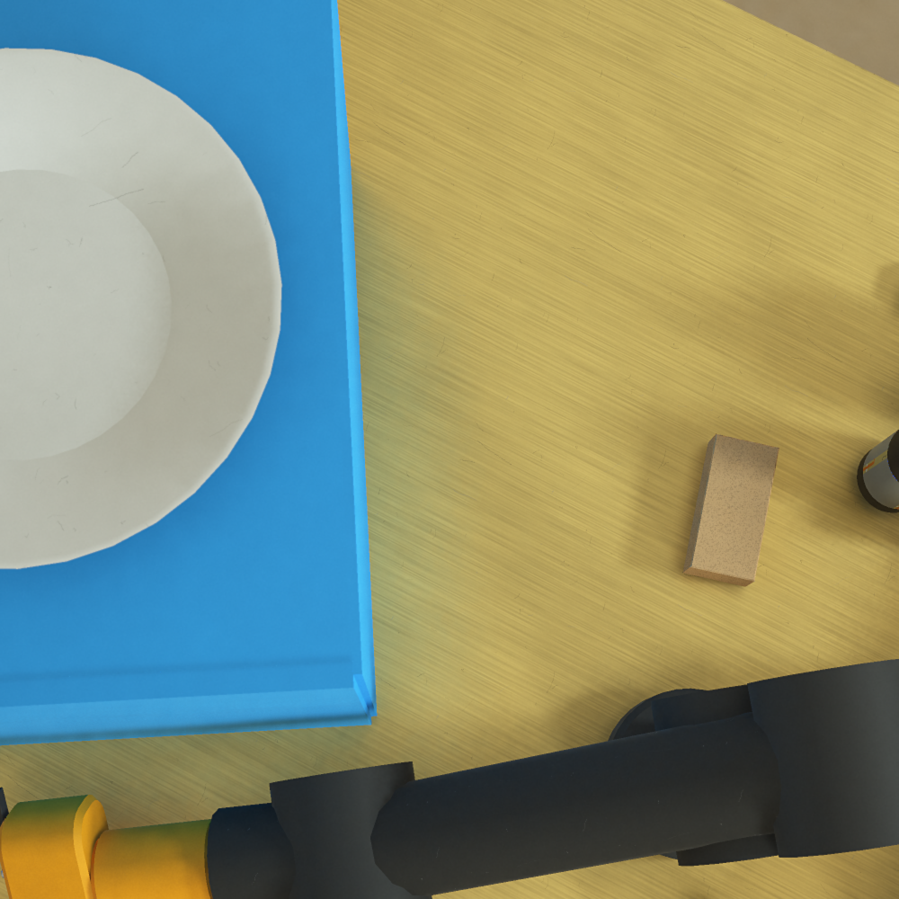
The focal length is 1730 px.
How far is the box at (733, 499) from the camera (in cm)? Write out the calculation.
True size ~ 8.7 cm
Endpoints: (717, 580), (745, 441)
Apparent size = sqrt((745 - 717)**2 + (580 - 441)**2) = 142 px
Distance = focal length * true size / apparent size = 1730 * 8.7 / 142 = 106.0 cm
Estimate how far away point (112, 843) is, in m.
0.92
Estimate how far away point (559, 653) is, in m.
1.07
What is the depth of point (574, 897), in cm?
103.9
